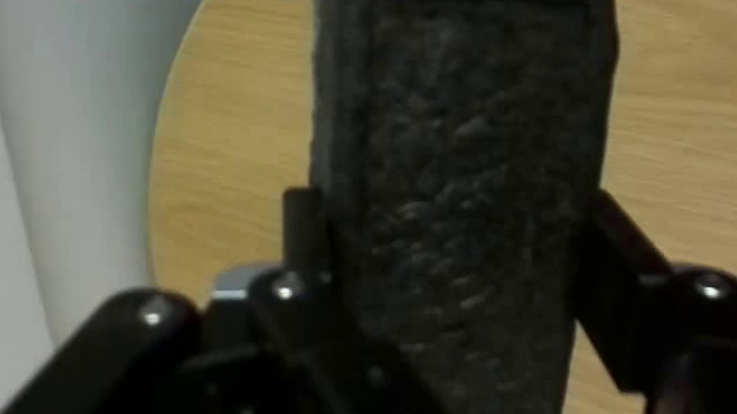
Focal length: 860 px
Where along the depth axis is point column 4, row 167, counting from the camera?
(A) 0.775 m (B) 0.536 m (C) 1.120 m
B

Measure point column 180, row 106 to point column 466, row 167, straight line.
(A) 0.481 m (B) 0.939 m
A

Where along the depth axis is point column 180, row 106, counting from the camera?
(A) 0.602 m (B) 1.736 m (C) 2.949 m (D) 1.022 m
A

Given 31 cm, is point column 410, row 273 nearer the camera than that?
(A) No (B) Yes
B

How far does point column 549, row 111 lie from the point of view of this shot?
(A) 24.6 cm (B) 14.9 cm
B

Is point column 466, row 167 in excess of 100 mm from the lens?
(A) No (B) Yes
B

